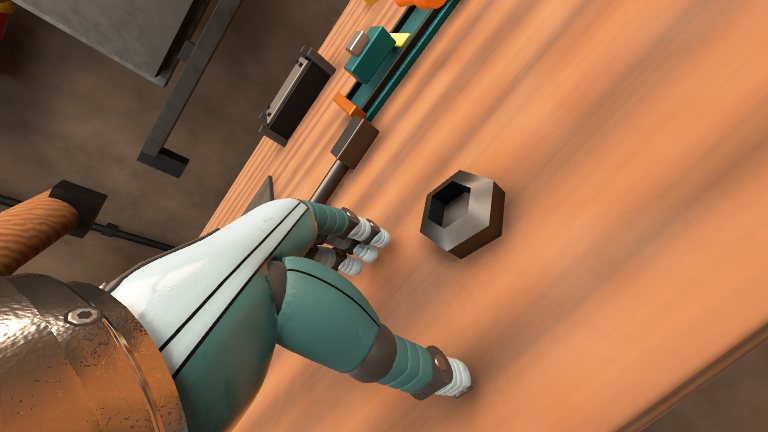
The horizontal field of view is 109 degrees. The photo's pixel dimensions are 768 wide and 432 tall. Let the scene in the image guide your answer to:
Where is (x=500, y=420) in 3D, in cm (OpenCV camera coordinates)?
(4.4, 7.7, 10.5)

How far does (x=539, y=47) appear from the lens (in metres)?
0.168

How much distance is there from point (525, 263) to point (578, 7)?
0.154 m

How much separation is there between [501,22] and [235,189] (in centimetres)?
70.0

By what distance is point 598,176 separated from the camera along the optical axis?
11.5cm

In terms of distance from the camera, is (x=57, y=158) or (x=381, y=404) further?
(x=57, y=158)

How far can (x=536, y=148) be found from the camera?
142 mm

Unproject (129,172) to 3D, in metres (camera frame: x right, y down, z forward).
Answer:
(-2.176, -0.372, 2.376)

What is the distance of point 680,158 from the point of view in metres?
0.099

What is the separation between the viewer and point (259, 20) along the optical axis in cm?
215.6

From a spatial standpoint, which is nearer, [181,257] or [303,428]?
[181,257]

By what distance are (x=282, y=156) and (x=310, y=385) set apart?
0.412 m

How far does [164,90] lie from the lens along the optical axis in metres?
2.175

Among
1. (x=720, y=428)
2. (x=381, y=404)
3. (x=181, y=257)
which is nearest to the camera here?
(x=181, y=257)

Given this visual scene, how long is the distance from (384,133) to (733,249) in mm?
227

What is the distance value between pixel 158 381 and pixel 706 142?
0.535 feet

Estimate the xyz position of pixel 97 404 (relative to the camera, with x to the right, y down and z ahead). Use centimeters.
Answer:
(-3.6, 2.4, 3.5)

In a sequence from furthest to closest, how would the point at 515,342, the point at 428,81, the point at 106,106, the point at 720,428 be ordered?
the point at 106,106 > the point at 720,428 > the point at 428,81 > the point at 515,342

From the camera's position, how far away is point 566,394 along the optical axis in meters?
0.095

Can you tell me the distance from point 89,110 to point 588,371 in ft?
10.295

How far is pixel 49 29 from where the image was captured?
1.811 metres

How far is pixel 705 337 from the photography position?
0.078 m

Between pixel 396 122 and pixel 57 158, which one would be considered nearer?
pixel 396 122
